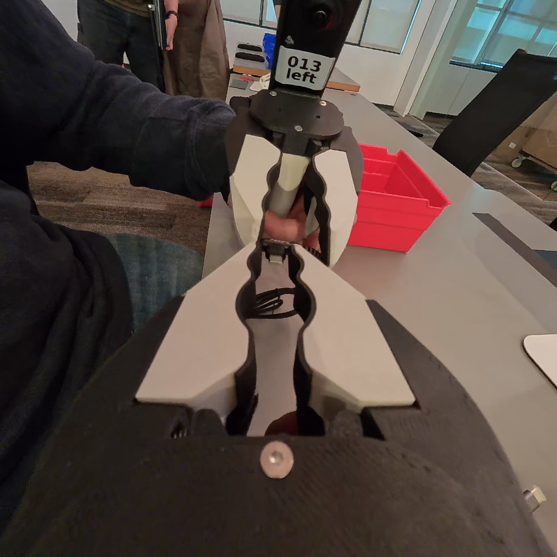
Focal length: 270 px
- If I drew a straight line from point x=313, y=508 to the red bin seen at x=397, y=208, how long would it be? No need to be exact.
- 40 centimetres
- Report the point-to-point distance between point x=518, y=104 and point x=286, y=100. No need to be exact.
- 122 centimetres
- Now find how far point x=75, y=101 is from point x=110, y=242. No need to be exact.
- 16 centimetres
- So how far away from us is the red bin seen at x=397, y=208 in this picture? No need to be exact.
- 39 centimetres
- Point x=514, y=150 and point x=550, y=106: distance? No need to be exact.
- 49 centimetres
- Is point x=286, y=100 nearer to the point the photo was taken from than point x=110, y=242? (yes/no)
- Yes
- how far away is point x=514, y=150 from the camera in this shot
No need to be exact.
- 339 centimetres
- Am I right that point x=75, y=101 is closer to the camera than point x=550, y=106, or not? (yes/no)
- Yes
